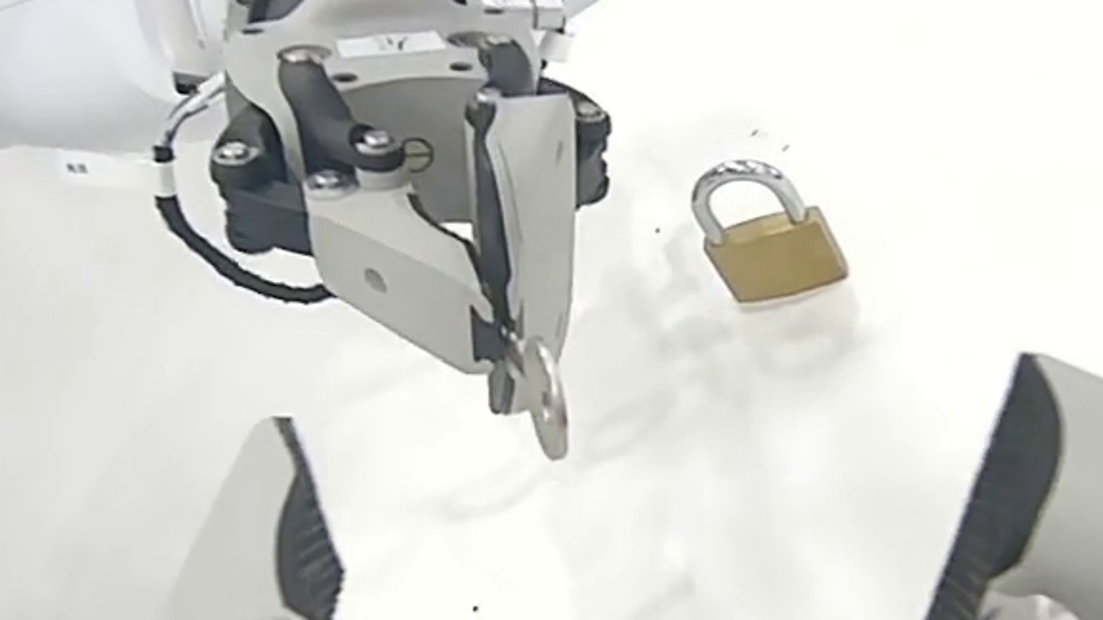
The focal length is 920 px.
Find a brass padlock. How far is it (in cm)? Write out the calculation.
Pixel: (781, 256)
Edge pixels: (710, 256), (810, 206)
Span in pixels = sqrt((810 - 710)^2 + (256 - 206)^2) = 112 px
Real span: about 4.0 cm
Distance from the camera = focal length * real span / span in pixels = 920 * 4.0 / 112 = 32.9 cm
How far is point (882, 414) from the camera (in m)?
0.298
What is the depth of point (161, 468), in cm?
177.7
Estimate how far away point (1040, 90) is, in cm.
34.5
